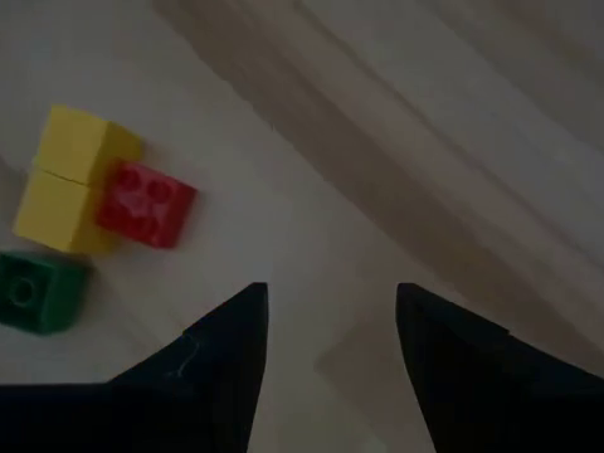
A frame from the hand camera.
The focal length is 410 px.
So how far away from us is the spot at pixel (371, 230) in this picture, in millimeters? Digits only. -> 185
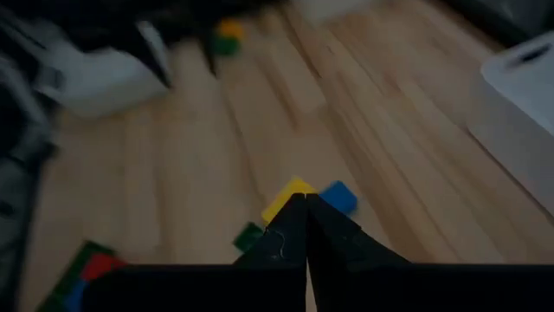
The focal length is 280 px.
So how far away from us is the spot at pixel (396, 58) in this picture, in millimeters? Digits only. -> 422
